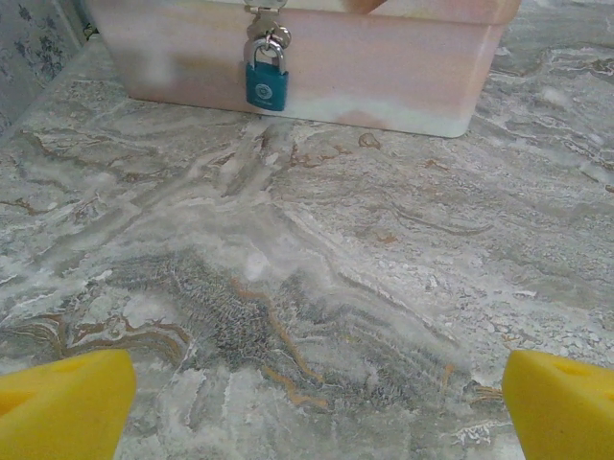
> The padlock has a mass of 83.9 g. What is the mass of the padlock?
83.9 g
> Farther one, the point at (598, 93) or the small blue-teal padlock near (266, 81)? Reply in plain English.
Between the point at (598, 93) and the small blue-teal padlock near (266, 81), the greater distance from the camera belongs to the point at (598, 93).
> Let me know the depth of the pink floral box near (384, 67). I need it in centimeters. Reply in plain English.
The z-distance from the camera to the pink floral box near (384, 67) is 20.8 centimetres.
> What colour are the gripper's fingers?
Bright yellow
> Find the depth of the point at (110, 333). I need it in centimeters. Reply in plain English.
The image puts the point at (110, 333) at a depth of 16.2 centimetres.
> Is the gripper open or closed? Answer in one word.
Open
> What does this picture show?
A pale pink box fastened with a teal padlock sits on a grey marble-patterned surface, with two yellow gripper fingers at the bottom edges of the view.
